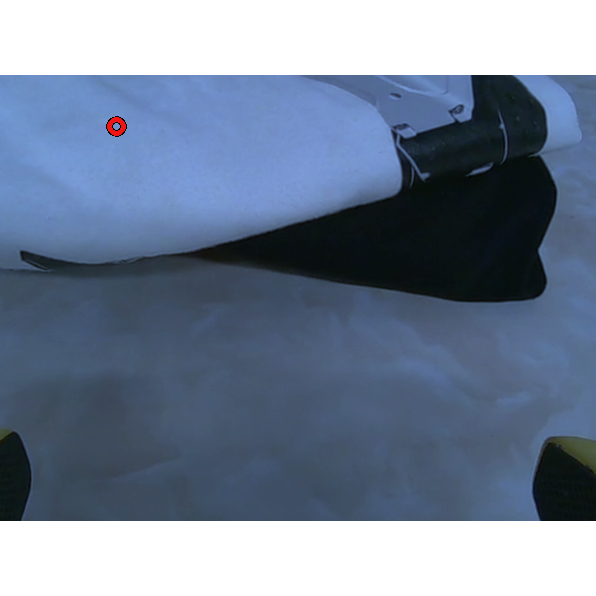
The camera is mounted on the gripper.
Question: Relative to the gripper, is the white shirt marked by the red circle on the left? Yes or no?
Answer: yes

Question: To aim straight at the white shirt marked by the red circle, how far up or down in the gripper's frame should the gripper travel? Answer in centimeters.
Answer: up 4.3

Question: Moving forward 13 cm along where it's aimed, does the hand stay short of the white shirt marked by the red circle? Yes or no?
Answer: no

